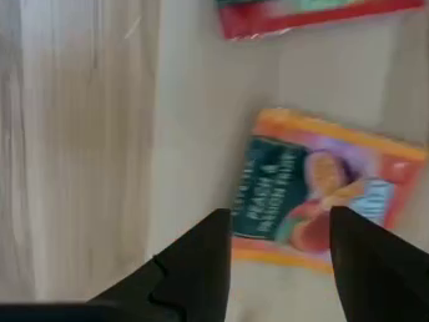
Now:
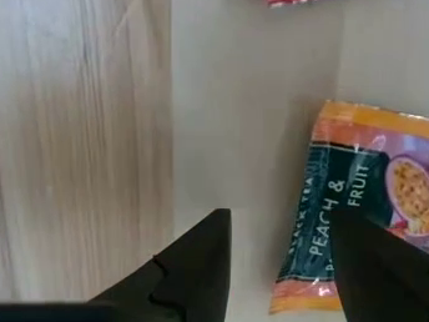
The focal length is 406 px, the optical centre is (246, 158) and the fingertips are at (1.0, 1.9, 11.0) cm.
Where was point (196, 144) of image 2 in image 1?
[171, 128]
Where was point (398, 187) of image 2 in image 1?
[316, 173]
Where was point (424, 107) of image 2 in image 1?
[338, 115]
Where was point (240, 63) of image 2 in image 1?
[205, 76]
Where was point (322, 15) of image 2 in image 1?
[265, 46]
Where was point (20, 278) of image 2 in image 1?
[32, 220]
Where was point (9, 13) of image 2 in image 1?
[43, 25]
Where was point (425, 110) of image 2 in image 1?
[339, 117]
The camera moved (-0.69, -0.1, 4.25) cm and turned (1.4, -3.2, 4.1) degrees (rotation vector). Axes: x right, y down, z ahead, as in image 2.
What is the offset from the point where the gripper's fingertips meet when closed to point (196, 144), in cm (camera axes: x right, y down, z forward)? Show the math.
Same point in image 1: (171, 128)
Lens distortion: small
With the camera's turn undone = (171, 128) rotated by (-1.4, 3.2, -4.1) degrees = (193, 143)
Shift in x = 193 - 196 = -3 px, too small to triangulate
Estimated depth ≈ 10.7 cm
Right of the camera = (x - centre x) × depth / focal length = (196 - 246) × 10.7 / 406 = -1.3 cm
Down from the camera = (y - centre y) × depth / focal length = (144 - 158) × 10.7 / 406 = -0.4 cm
From the fingertips = (right, down, depth) - fingertips = (-1.3, -0.4, 10.7) - (1.0, 1.9, 11.0) = (-2.3, -2.3, -0.3) cm
Would closing now pinch that exact spot? no
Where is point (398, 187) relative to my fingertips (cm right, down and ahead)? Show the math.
Same point in image 1: (316, 173)
Lens distortion: small
With the camera's turn undone = (316, 173) rotated by (-1.4, 3.2, -4.1) degrees = (341, 177)
Shift in x = 341 - 398 = -57 px
Pixels from centre = 341 - 246 = 95 px
Depth = (focal length × move right - pixels from centre × move ahead) / shift = (406 × (-0.69) - 95 × 4.25) / (-57) = (-280.14 - 403.75) / (-57) = -683.89 / (-57) = 12.0 cm
Right of the camera = (x - centre x) × depth / focal length = (398 - 246) × 12.0 / 406 = 4.5 cm
Down from the camera = (y - centre y) × depth / focal length = (187 - 158) × 12.0 / 406 = 0.9 cm
From the fingertips = (right, down, depth) - fingertips = (4.5, 0.9, 12.0) - (1.0, 1.9, 11.0) = (3.5, -1.0, 1.0) cm
Would closing now pinch that exact spot? maybe
